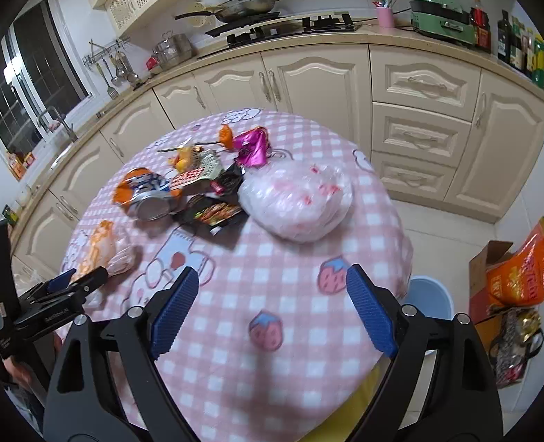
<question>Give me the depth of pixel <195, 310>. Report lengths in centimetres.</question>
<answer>about 16.7cm</answer>
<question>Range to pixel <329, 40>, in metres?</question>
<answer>about 0.485m</answer>
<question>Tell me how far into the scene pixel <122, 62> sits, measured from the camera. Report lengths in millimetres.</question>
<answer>about 1050mm</answer>
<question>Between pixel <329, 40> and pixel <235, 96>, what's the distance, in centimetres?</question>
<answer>about 51.4cm</answer>
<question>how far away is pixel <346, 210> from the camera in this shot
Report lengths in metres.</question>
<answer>about 0.178m</answer>
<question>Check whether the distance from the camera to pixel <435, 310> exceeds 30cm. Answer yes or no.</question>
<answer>yes</answer>
